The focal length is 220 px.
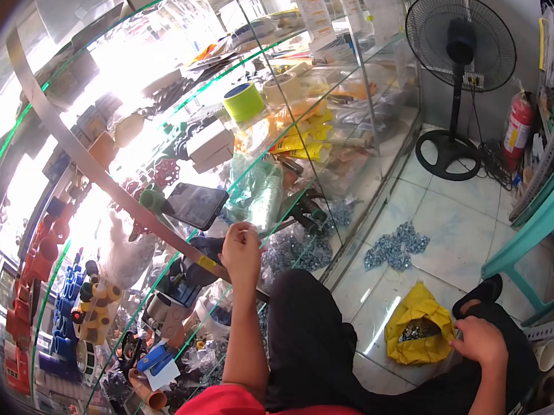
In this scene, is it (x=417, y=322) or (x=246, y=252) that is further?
(x=417, y=322)

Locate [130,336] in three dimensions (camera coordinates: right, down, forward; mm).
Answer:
(-442, 367, 466)

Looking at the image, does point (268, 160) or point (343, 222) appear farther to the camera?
point (343, 222)

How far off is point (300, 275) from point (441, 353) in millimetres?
539

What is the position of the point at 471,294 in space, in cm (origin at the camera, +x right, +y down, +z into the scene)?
(67.3, 30.7, 51.4)

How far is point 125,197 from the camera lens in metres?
0.253

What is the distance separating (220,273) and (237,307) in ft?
0.268

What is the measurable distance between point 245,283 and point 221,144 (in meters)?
0.270

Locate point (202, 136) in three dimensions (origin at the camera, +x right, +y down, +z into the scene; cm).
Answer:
(-16.0, -15.0, 44.4)

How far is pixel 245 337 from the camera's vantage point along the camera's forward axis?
1.202ft

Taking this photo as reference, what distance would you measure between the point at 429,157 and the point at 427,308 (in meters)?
0.861

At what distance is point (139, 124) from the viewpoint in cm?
29.0

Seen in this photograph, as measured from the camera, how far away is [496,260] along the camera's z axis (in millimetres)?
513

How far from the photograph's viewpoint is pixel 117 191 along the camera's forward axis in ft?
0.794

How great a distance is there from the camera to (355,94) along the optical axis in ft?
2.412

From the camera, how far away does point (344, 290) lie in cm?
81.9

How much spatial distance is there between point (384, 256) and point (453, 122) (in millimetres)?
756

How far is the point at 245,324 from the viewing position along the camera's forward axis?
0.367 meters

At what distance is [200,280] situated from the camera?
0.455 m

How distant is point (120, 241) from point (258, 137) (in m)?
0.473
